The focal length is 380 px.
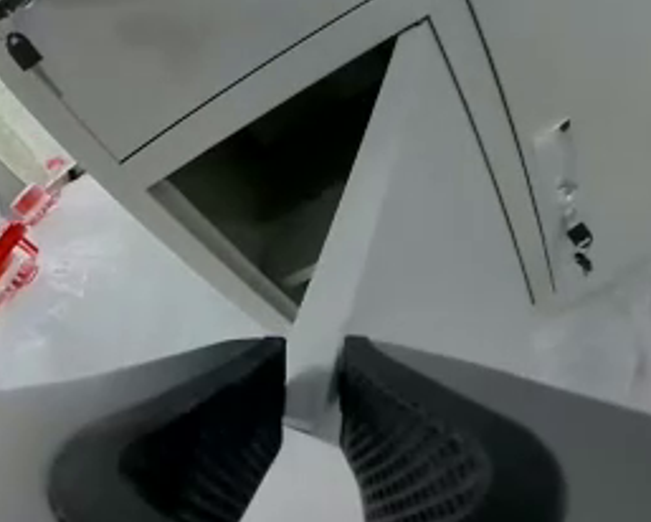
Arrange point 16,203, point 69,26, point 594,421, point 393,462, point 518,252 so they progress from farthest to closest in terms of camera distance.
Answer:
1. point 16,203
2. point 518,252
3. point 69,26
4. point 393,462
5. point 594,421

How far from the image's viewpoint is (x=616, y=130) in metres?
0.31

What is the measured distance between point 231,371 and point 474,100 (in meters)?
0.27

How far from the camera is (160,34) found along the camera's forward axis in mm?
208

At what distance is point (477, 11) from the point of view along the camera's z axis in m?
0.22

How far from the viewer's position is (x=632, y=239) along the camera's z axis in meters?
0.44

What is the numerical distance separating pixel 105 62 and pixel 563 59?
1.177ft

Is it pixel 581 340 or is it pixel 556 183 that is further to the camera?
pixel 581 340

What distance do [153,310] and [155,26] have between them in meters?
0.38

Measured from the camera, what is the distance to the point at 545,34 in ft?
0.77

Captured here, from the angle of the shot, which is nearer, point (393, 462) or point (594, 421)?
point (594, 421)

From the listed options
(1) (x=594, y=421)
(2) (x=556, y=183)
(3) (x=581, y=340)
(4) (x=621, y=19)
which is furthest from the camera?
(3) (x=581, y=340)

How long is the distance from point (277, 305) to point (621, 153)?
405 mm

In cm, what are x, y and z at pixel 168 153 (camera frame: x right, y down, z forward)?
(-12.3, -7.9, 27.4)

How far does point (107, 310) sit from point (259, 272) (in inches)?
9.96

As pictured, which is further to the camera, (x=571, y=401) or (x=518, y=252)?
(x=518, y=252)

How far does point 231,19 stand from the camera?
207 mm

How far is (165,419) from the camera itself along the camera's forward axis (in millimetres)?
71

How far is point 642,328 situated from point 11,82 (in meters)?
0.76

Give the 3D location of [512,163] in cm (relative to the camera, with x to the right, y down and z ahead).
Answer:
(17.3, -8.2, 32.0)

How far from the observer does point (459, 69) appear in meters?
0.25

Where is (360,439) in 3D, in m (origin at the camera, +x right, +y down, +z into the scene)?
(0.010, 0.053, 0.113)

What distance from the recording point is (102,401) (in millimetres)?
72
